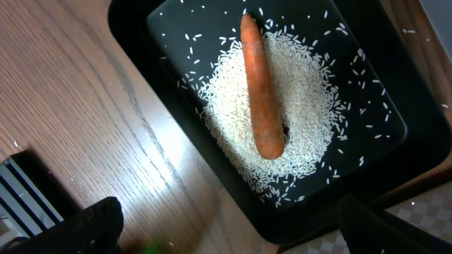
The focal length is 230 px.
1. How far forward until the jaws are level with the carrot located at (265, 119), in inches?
4.7 inches
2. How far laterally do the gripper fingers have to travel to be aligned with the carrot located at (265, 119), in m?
right: 0.035 metres
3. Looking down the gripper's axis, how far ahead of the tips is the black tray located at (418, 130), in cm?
12.1 centimetres
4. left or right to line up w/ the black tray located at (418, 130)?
right
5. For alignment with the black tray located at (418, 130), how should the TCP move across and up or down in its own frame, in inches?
right: 7.1 inches, down: 1.0 inches
